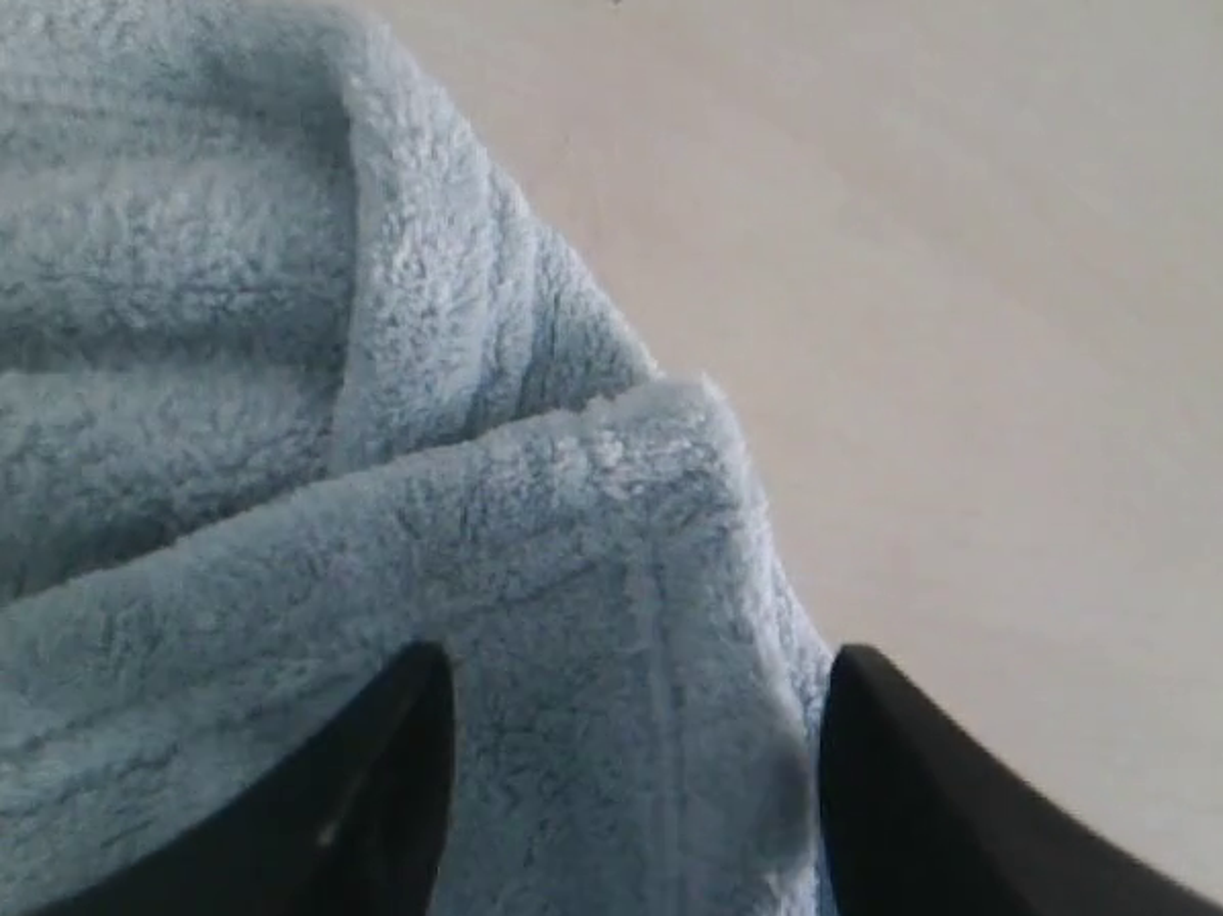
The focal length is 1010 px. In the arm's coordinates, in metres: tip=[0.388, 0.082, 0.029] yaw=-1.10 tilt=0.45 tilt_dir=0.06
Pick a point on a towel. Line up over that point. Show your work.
Towel: at (612, 612)
Going straight down, the gripper lands at: (627, 695)
Gap right in the picture ≈ -0.001 m
Gap up in the picture ≈ 0.011 m
Picture right, in the arm's axes = (cos(yaw), sin(yaw)) = (cos(-1.10), sin(-1.10)) = (0.454, -0.891)
Picture up, in the arm's axes = (-sin(yaw), cos(yaw)) = (0.891, 0.454)
Move = gap right × picture right + gap up × picture up = -0.001 × (0.454, -0.891) + 0.011 × (0.891, 0.454) = (0.009, 0.006) m
New position = tip + move = (0.388, 0.082) + (0.009, 0.006) = (0.397, 0.088) m
Distance to move = √(0.009² + 0.006²) = 0.011 m
Lined up before moving (within 0.02 m)? 0.011 < 0.02, so yes
